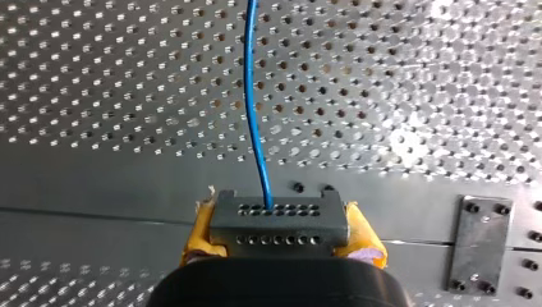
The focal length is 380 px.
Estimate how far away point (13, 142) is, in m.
0.371
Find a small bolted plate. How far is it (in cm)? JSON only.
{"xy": [486, 212], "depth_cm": 37.6}
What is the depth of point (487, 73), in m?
0.361
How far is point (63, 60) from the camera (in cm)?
35.9
